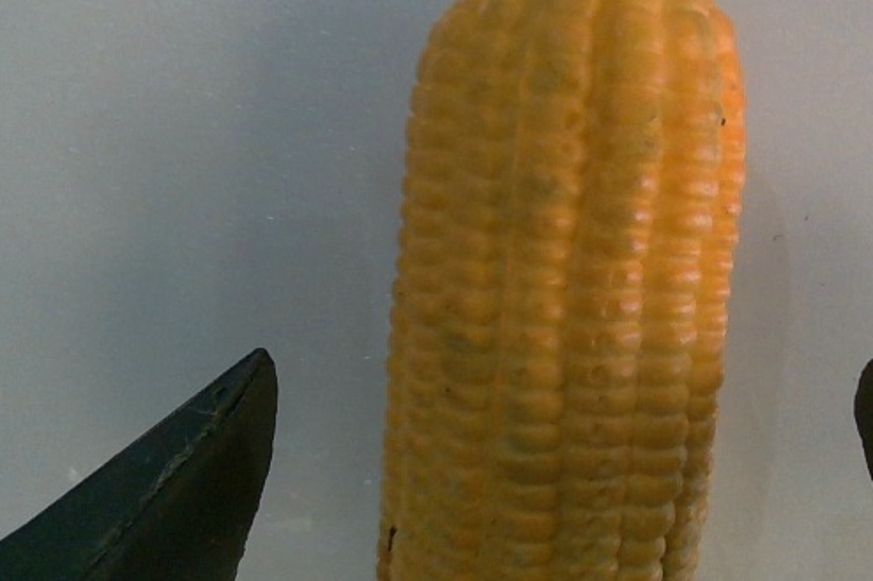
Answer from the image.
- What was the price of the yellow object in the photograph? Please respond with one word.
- Unknown
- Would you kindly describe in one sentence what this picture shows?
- The picture shows a yellow ear of corn on a plain greyish surface, with dark, pointed gripper fingers partly visible at the left and right edges.
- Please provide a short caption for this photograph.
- A yellow ear of corn rests on a pale surface between two dark gripper tips.
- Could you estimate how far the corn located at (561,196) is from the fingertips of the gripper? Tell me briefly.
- Close to 29 mm.
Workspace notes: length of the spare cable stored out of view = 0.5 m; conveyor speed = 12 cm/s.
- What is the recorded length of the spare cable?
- The recorded length of the spare cable is 0.5 m.
